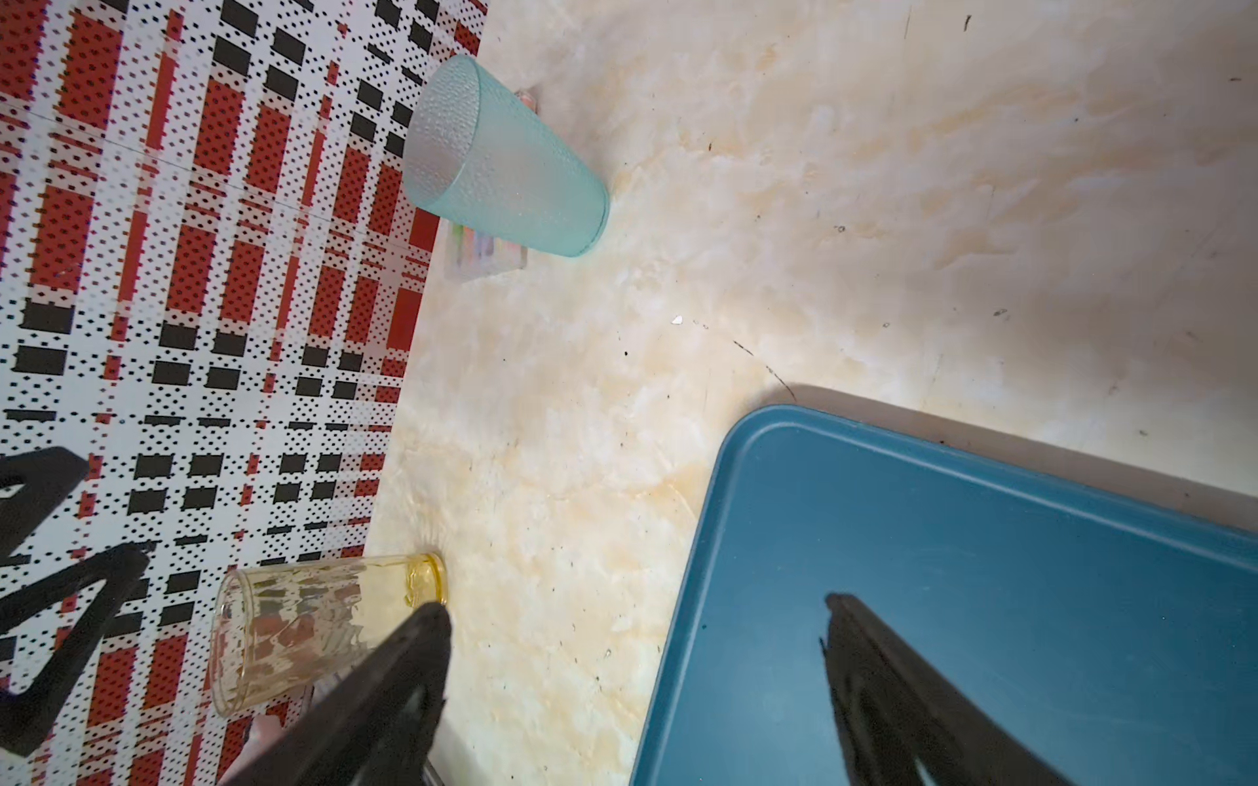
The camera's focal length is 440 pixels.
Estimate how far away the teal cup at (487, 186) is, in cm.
25.0
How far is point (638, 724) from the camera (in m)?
0.260
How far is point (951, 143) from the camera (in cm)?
19.8
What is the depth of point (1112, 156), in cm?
16.6
